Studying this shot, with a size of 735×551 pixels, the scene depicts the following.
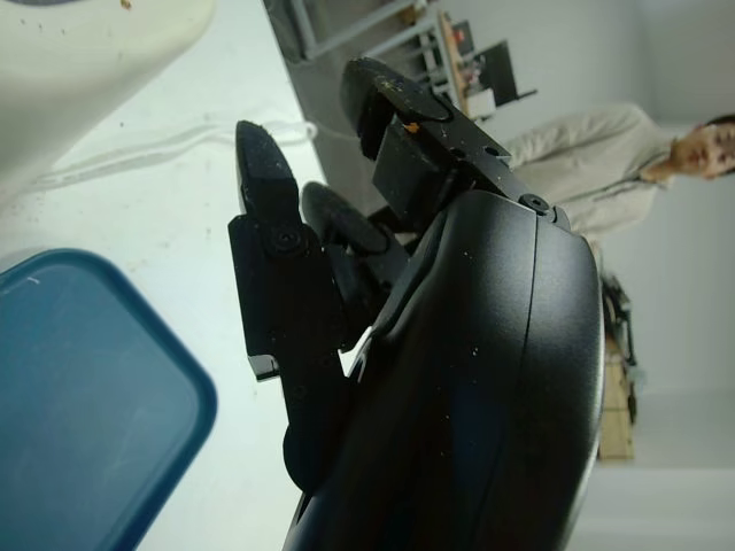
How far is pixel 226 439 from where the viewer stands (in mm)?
291

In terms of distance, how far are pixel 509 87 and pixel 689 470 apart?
3.278 meters

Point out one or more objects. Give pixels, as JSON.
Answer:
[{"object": "person", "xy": [609, 171]}]

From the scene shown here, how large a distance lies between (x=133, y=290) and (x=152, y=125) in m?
0.143

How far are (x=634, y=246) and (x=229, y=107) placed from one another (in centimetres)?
327.9

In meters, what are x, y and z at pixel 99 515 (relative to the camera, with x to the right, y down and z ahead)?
(-0.150, 0.144, 0.197)

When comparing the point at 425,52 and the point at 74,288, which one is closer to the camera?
the point at 74,288

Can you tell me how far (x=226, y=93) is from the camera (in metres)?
0.370

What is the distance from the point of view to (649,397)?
288.8cm

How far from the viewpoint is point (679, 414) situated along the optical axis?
2.757 metres

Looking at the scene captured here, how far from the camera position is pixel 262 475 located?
31.5 cm

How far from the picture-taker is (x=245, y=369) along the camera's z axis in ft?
1.062

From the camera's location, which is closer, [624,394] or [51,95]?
[51,95]

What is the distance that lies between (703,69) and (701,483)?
10.438ft

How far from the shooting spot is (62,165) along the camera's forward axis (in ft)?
0.718

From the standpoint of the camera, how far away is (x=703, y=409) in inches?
107.04

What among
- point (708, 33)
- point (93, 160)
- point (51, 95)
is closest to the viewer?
point (51, 95)

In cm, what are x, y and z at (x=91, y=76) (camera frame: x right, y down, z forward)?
(-6.8, -5.0, 8.8)
